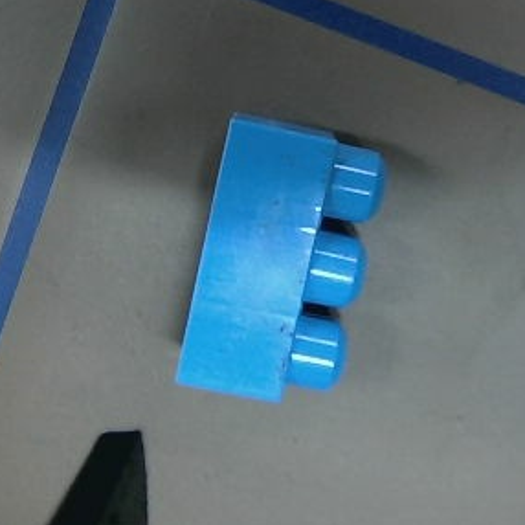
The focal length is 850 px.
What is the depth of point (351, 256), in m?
0.300
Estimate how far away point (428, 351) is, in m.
0.329
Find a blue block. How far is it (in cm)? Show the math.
Location: (285, 177)
Endpoints: (255, 398), (311, 130)
Apparent size = sqrt((311 - 255)**2 + (398 - 130)**2) = 274 px
Actual size ~ 9.5 cm
Distance from the camera = focal length * actual size / apparent size = 850 * 9.5 / 274 = 29.5 cm
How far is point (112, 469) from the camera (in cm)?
13.2
